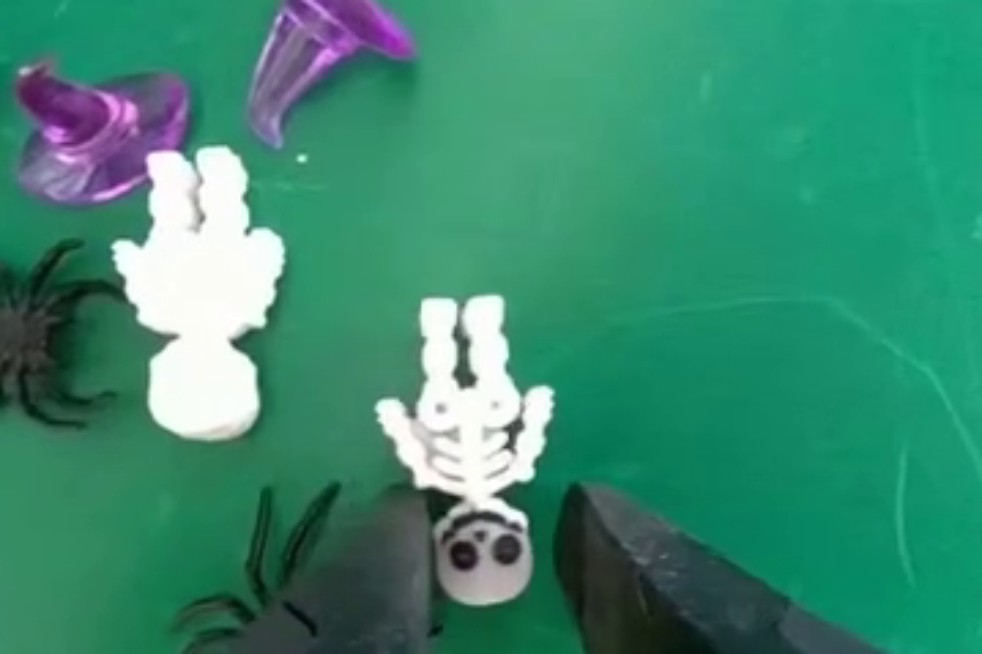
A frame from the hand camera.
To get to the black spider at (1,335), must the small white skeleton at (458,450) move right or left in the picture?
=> left
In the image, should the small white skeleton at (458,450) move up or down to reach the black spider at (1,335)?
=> up
